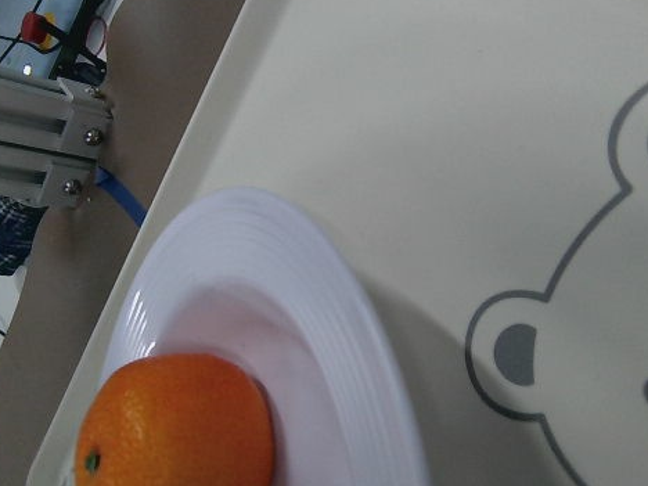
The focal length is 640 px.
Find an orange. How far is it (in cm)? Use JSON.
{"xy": [175, 454], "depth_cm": 19.0}
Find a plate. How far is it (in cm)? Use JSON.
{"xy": [243, 283], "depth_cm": 20.6}
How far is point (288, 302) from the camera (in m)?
0.18
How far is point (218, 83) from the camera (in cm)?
27.7
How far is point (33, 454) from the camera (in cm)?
38.4
